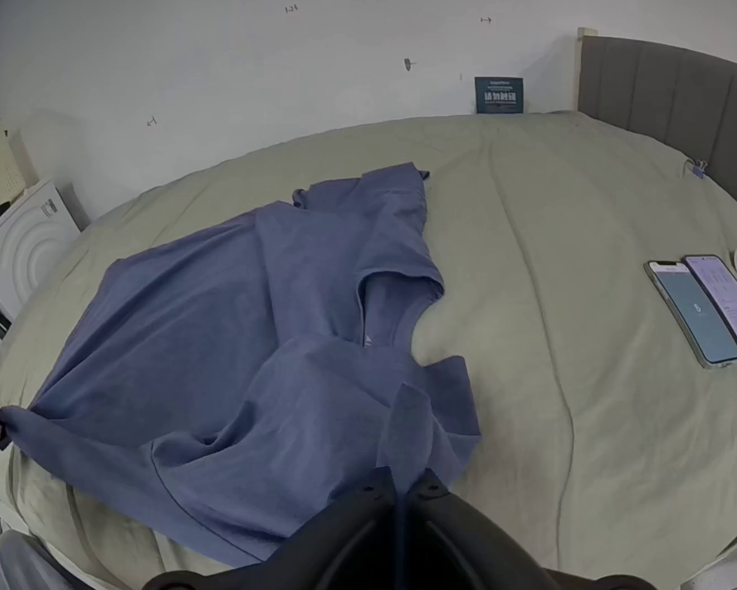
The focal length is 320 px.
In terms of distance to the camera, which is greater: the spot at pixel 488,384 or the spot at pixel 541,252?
spot at pixel 541,252
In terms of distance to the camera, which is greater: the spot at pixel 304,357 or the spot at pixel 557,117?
spot at pixel 557,117
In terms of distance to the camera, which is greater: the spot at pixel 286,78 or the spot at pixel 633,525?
spot at pixel 286,78
